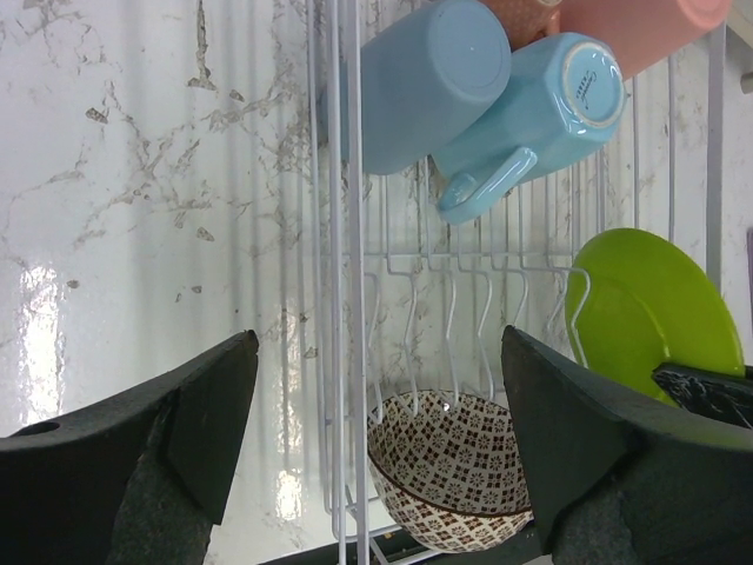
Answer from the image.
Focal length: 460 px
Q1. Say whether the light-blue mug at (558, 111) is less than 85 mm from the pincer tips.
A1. no

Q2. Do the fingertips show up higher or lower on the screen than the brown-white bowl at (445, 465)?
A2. In the photo, the fingertips appear higher than the brown-white bowl at (445, 465).

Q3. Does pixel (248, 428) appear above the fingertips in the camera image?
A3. No.

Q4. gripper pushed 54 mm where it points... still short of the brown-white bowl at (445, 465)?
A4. no

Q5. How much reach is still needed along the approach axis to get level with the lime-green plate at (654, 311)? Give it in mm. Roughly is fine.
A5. Roughly 84 mm ahead of the tips.

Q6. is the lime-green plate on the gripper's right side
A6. yes

